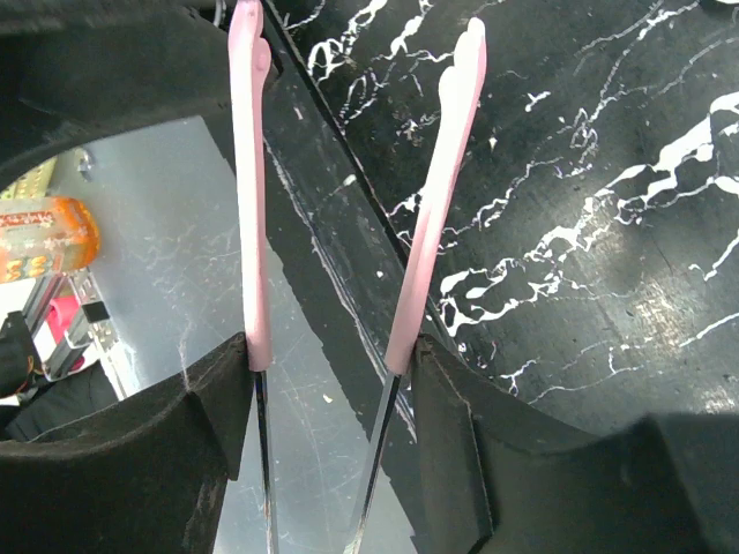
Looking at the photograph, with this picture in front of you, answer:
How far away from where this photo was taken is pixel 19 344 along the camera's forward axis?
84.2 cm

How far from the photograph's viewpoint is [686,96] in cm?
25.3

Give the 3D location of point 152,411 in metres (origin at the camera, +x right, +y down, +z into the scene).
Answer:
(-0.037, 0.023, 0.083)

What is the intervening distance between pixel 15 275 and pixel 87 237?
98 mm

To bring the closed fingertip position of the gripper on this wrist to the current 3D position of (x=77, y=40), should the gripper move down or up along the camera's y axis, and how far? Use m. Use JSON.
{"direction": "up", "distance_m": 0.091}

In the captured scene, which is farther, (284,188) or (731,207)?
(284,188)

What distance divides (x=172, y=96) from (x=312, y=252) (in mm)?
275

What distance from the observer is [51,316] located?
0.817m

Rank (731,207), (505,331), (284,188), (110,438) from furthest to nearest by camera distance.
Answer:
(284,188), (505,331), (731,207), (110,438)

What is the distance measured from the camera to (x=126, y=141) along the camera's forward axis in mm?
588

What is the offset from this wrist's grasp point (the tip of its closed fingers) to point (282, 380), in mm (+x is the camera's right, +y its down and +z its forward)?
(-75, 83, 343)

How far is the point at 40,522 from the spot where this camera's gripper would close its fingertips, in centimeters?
10.1

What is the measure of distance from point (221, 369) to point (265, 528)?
0.540 metres

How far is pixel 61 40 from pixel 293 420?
16.02 inches

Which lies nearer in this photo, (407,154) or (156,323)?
(407,154)

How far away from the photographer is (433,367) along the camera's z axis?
0.357 feet

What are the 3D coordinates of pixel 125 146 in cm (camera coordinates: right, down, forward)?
(-29.4, -15.7, 59.2)

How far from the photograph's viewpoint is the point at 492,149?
31.8 centimetres

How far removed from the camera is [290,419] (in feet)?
1.632

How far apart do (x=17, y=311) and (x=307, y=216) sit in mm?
745

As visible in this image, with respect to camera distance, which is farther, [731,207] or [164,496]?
[731,207]

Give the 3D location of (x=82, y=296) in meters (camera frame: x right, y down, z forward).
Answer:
(-0.435, 0.029, 0.742)

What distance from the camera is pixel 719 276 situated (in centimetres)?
25.9

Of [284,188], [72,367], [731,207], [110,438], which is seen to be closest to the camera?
[110,438]

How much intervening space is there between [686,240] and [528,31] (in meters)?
0.146

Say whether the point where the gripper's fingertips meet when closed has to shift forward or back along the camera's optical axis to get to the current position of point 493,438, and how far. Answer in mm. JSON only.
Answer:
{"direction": "back", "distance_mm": 81}

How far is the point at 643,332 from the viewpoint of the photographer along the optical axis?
28.6cm
